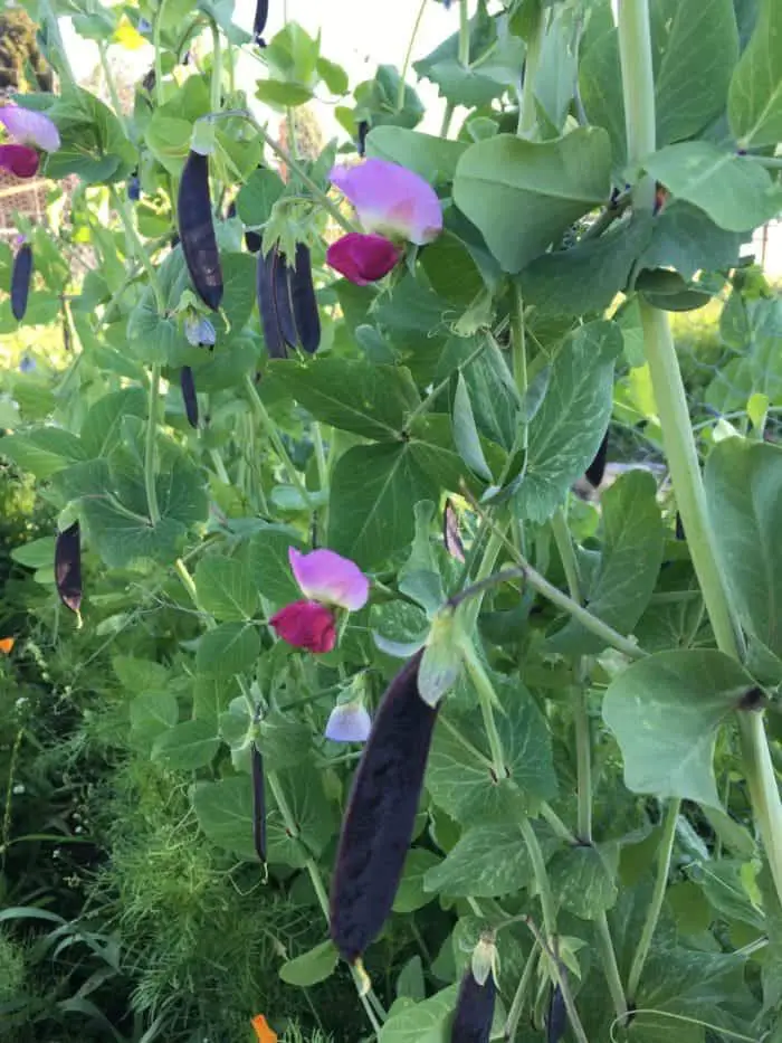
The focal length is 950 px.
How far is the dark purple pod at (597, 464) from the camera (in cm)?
59.2
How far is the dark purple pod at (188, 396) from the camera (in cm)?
79.7
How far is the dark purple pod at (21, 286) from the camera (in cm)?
94.0
